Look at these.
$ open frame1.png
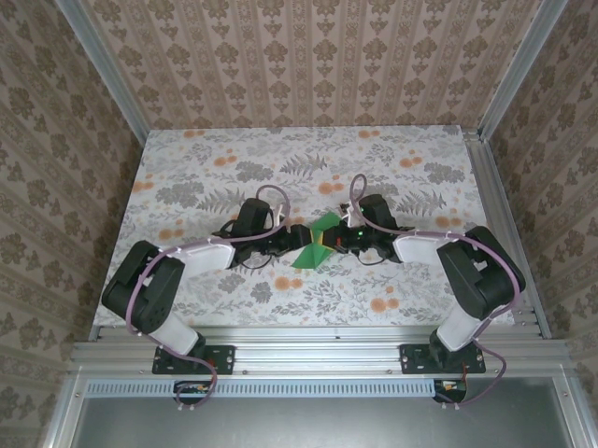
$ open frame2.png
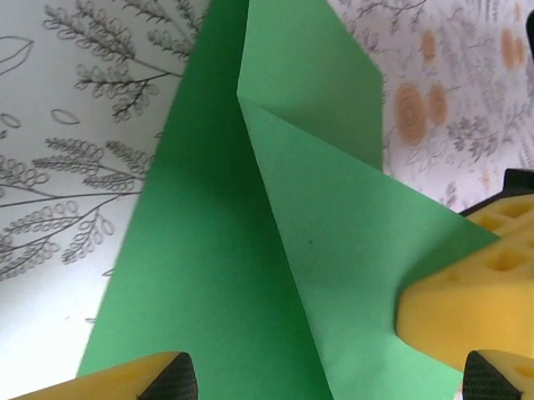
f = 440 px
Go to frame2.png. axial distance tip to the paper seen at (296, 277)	2.1 centimetres
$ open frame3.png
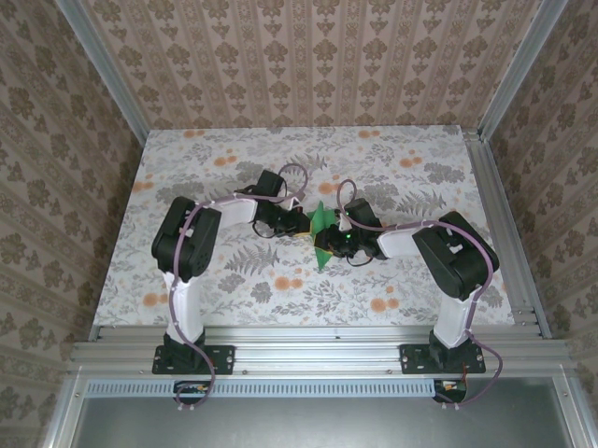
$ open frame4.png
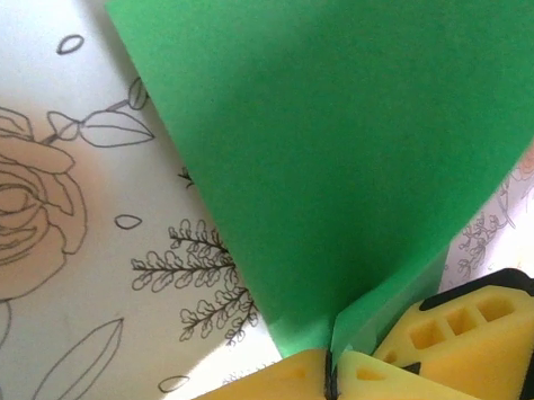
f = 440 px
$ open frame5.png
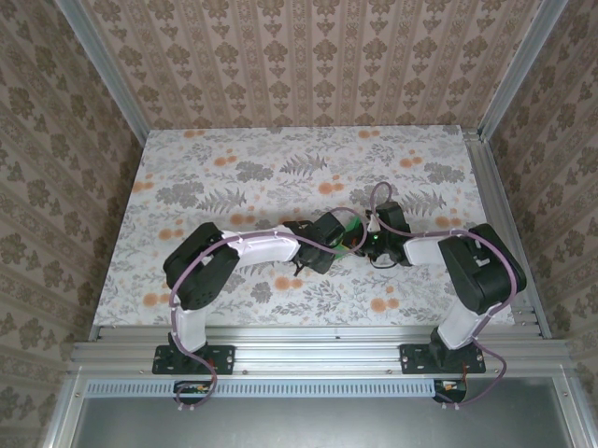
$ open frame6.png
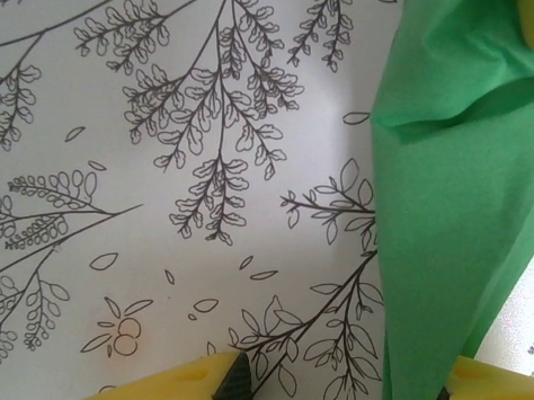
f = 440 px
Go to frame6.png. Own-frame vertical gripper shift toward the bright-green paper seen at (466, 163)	Up
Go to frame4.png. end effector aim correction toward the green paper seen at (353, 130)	0.5 centimetres to the right; 4.3 centimetres up
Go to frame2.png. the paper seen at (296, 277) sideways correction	0.8 centimetres to the left
